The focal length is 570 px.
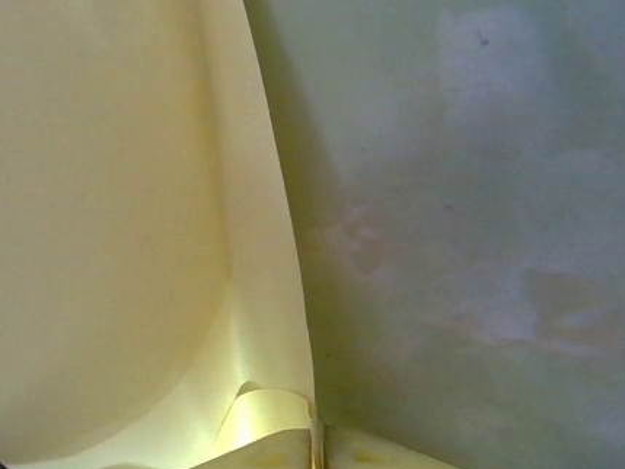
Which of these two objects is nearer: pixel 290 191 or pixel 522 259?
pixel 522 259

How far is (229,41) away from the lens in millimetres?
89

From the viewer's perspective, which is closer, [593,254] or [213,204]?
[593,254]

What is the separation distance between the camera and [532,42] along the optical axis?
0.055 meters

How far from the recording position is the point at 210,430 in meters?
0.124

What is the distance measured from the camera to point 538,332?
63 mm

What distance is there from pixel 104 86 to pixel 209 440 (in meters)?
0.078

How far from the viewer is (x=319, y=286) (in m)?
0.094

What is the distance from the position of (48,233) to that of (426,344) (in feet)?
0.212

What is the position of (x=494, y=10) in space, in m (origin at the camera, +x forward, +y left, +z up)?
(0.057, -0.018, 0.023)

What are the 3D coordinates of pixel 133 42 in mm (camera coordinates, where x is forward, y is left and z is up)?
(93, 29, 32)

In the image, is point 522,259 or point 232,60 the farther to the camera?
point 232,60

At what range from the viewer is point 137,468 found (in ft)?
0.402

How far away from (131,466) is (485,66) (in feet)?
0.357

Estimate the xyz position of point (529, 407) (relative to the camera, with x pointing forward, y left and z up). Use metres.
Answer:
(0.066, -0.025, -0.020)

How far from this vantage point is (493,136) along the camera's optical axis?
0.201ft

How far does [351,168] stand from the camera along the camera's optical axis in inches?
3.18

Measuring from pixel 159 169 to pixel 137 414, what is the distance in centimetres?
5.2

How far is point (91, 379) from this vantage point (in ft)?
0.352

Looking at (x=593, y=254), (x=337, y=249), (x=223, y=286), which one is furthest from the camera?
(x=223, y=286)

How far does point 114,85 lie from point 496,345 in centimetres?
7.2

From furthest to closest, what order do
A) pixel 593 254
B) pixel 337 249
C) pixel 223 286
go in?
pixel 223 286
pixel 337 249
pixel 593 254
